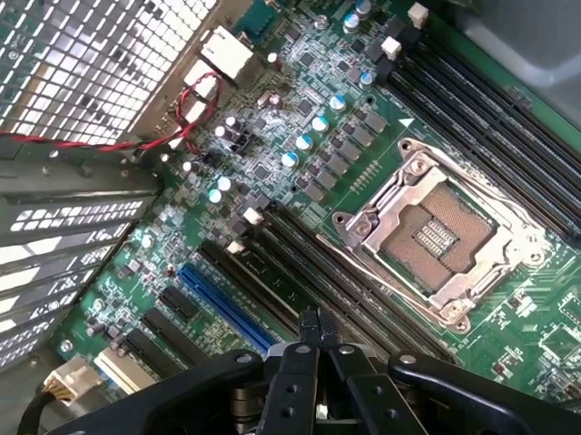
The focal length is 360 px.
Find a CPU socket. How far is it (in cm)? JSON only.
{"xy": [438, 235], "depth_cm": 20.2}
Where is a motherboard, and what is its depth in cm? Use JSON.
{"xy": [378, 178], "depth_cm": 20.5}
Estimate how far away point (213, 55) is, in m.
0.183
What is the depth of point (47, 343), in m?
0.251
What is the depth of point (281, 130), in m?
0.211
